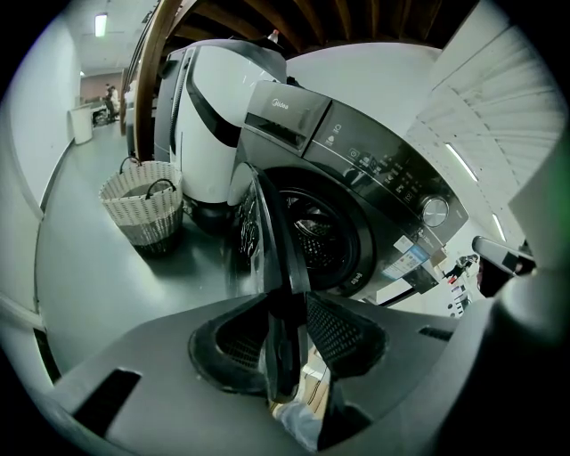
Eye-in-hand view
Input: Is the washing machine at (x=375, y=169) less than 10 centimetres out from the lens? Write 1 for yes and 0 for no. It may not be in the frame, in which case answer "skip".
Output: 0
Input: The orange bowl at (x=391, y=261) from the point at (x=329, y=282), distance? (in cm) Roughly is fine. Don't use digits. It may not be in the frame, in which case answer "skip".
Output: skip
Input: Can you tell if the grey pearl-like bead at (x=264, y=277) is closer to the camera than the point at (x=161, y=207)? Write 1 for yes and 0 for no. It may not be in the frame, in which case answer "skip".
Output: skip
